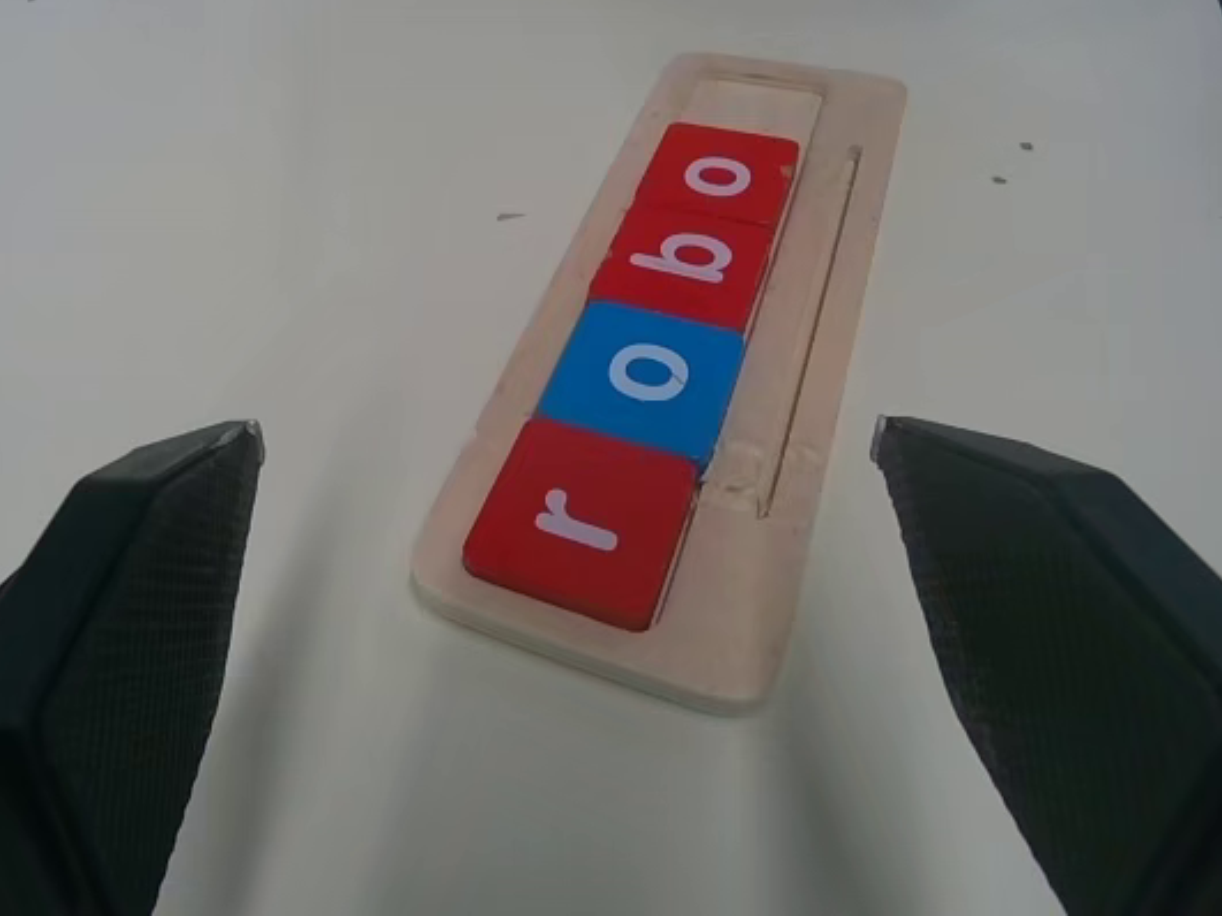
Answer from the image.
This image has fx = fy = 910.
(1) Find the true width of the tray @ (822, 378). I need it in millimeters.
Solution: 56 millimeters
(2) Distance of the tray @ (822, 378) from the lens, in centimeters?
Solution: 15.6 centimeters
